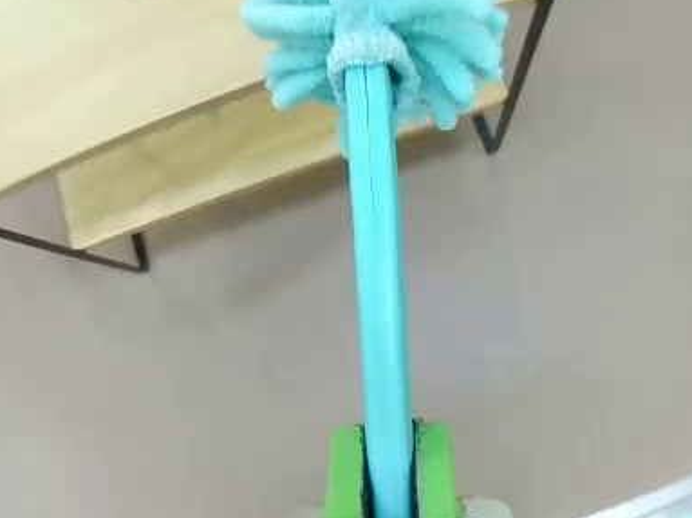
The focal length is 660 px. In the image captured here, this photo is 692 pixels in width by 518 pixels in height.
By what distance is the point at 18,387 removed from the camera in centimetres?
70.5

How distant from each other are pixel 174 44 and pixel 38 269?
46.7 centimetres

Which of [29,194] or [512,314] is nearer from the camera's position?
[512,314]

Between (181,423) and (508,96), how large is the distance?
468mm

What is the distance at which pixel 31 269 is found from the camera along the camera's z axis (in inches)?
28.42

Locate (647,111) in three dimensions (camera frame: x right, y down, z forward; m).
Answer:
(0.332, -0.165, 0.661)

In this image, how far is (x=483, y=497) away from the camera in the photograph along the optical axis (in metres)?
0.634

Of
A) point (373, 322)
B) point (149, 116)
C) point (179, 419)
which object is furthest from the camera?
point (179, 419)

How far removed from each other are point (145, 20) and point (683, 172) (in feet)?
1.859

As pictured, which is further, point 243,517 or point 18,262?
point 18,262

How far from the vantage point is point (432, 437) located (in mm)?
132

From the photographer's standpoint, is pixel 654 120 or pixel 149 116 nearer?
pixel 149 116

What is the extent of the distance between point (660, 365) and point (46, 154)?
600 millimetres

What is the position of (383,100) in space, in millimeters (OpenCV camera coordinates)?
(7, -31, 126)

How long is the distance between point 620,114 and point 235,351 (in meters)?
0.489

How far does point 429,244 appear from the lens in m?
0.672

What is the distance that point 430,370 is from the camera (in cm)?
65.6

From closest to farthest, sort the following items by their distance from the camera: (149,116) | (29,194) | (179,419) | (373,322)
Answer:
(373,322) < (149,116) < (179,419) < (29,194)

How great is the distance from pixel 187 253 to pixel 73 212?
0.169 meters

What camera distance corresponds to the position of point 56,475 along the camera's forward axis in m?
0.687

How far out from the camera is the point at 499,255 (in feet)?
2.173

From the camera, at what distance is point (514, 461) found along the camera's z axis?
635 mm

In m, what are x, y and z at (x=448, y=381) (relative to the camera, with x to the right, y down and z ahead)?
(0.105, 0.124, 0.653)
